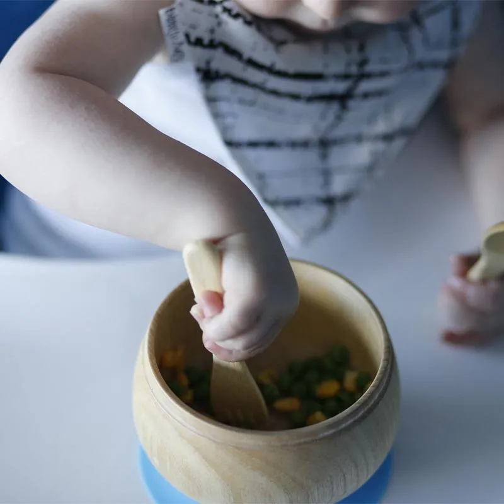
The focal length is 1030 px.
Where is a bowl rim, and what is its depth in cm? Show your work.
Pixel: (268, 436)
Edge pixels: (154, 399), (389, 382)
Apparent size = sqrt((389 - 154)**2 + (399 - 382)**2) = 236 px
Actual size ~ 10.1 cm
Depth = focal length * actual size / apparent size = 1030 * 10.1 / 236 = 44.1 cm
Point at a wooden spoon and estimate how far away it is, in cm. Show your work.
Pixel: (224, 373)
Edge pixels: (195, 242), (246, 426)
Apparent size = sqrt((246 - 195)**2 + (426 - 242)**2) = 191 px
Actual size ~ 9.0 cm
Depth = focal length * actual size / apparent size = 1030 * 9.0 / 191 = 48.5 cm
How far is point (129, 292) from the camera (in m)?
0.583
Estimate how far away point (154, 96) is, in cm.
66.0
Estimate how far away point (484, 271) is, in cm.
57.1
